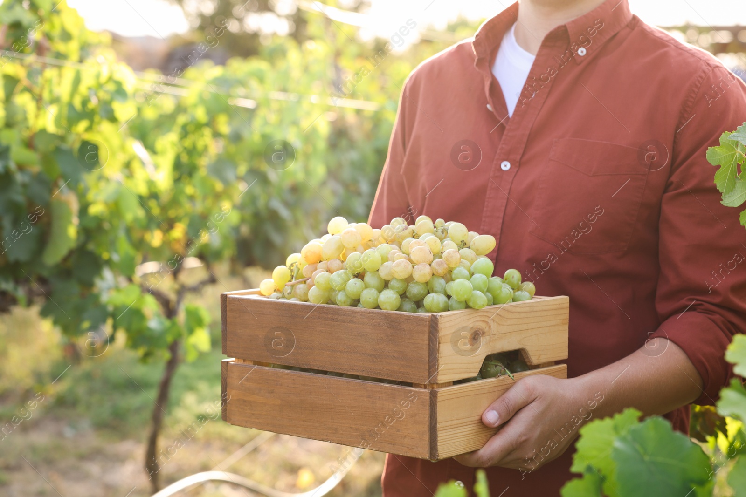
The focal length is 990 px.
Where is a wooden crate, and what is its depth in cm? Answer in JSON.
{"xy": [380, 355], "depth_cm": 104.1}
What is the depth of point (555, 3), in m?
1.246
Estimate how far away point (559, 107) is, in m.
1.216
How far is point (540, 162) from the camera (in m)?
1.206
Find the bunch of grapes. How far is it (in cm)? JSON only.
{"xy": [397, 269], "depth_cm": 106.1}
